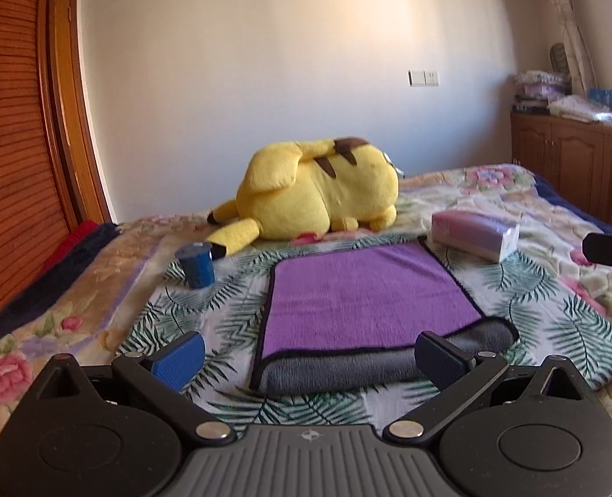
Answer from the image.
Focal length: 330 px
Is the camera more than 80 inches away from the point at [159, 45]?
Nope.
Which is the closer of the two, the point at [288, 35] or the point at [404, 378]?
The point at [404, 378].
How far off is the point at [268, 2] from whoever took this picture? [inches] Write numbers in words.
Fifty-four inches.
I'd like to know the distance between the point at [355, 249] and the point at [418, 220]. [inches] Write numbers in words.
Ten inches.
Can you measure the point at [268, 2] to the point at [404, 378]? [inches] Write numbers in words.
Seventy-one inches.
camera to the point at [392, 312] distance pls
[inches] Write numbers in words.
Sixteen inches.
